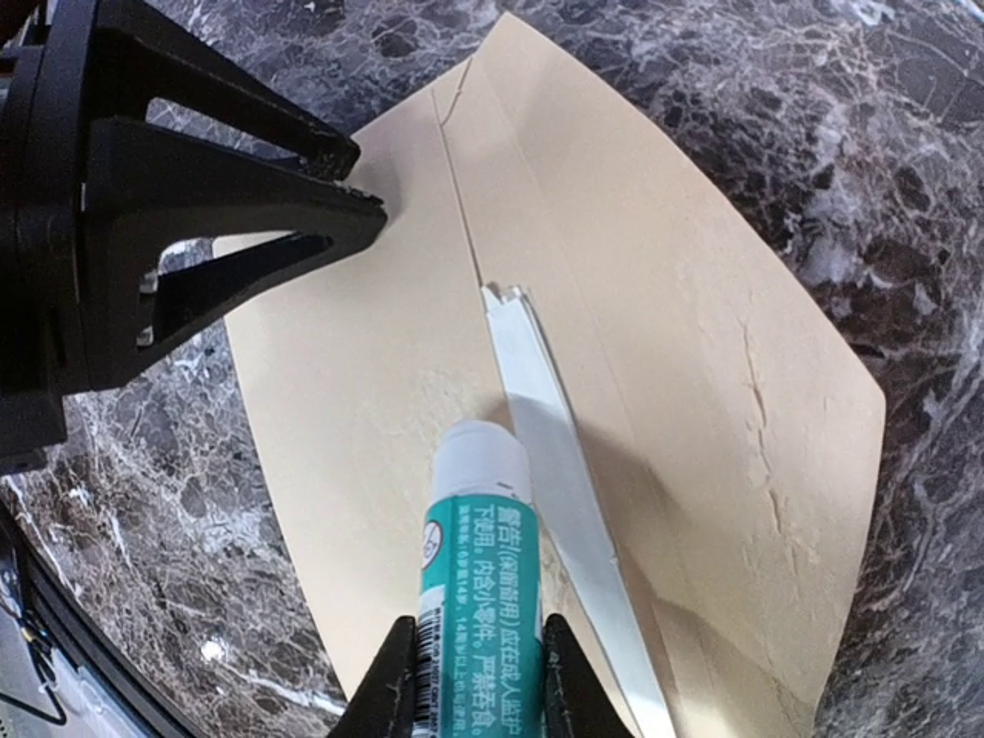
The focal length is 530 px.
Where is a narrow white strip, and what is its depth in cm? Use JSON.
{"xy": [565, 498], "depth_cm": 11.6}
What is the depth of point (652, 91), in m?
0.11
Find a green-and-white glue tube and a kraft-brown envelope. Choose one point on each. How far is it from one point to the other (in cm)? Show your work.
Green-and-white glue tube: at (480, 652), depth ≈ 7.6 cm
Kraft-brown envelope: at (729, 414), depth ≈ 10.1 cm
Offset in the image plane ≈ 6.3 cm
Depth offset = 10.1 - 7.6 = 2.5 cm
Distance = √(offset in the image plane² + depth offset²) = √(6.3² + 2.5²) = 6.8 cm
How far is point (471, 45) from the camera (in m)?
0.13
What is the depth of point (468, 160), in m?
0.13
